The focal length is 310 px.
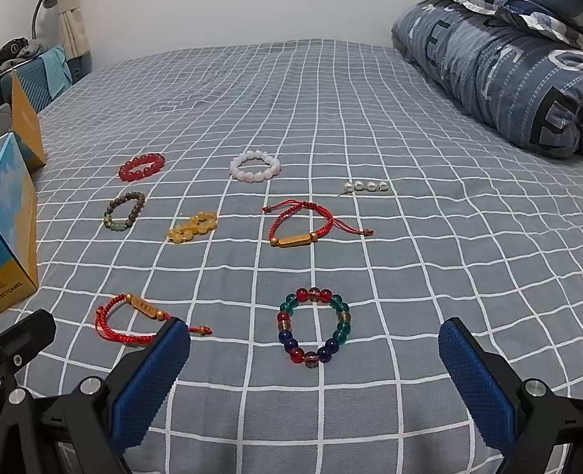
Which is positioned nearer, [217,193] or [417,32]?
[217,193]

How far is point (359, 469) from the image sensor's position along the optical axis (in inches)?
5.46

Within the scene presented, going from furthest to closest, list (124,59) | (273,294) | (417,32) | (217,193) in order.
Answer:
(124,59) > (417,32) > (217,193) > (273,294)

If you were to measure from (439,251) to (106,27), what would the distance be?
5.262ft

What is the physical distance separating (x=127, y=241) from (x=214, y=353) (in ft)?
0.557

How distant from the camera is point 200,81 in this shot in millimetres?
872

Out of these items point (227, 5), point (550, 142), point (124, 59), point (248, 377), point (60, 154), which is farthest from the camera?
point (124, 59)

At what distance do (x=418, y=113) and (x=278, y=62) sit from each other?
57.0 cm

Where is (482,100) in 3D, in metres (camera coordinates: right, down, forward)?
(0.421, -0.309, 0.544)

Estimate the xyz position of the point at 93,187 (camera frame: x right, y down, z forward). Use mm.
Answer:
(-297, -72, 388)

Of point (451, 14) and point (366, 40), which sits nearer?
point (451, 14)

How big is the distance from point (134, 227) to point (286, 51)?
0.975 meters

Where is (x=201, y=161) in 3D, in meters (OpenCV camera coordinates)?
(-0.132, -0.109, 0.427)

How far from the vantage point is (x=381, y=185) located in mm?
352

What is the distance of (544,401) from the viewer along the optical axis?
52mm

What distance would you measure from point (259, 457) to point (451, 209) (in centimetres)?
31.3

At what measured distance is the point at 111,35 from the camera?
103.6 cm

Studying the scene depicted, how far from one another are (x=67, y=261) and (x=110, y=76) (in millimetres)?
1117

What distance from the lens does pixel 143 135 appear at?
0.548 m

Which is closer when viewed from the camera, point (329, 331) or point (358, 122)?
point (329, 331)

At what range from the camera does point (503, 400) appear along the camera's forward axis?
59 millimetres

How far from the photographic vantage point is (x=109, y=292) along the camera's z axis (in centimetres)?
24.3

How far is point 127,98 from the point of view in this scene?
80.7cm
